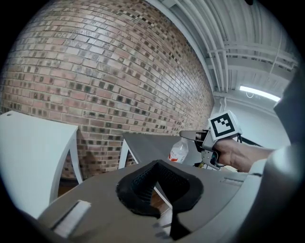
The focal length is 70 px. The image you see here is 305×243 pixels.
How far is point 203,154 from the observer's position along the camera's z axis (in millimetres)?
182

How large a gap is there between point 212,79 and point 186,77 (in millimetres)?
1781

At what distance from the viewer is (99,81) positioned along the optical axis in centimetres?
40.4

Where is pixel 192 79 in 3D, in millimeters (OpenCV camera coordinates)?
(652, -735, 1040)

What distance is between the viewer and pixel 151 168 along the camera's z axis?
8.7 centimetres

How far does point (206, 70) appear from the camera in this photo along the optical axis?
4.139 ft

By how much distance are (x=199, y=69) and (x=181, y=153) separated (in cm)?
161.9

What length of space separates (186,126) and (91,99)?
1.490 m

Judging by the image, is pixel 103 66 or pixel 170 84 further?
pixel 170 84

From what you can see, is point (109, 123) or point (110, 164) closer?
point (109, 123)

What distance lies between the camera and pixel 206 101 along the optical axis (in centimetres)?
175.4

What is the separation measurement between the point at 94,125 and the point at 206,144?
2.273 feet

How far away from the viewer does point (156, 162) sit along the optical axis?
10.0cm

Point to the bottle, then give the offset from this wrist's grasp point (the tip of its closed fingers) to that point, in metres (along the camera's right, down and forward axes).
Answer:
[179, 152], offset (0.094, 0.070, 0.159)

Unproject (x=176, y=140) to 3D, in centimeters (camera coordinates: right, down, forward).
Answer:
(30.4, 26.0, 95.7)

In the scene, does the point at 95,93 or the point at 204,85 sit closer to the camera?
the point at 95,93

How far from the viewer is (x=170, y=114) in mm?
976

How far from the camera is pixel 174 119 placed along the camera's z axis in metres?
1.065
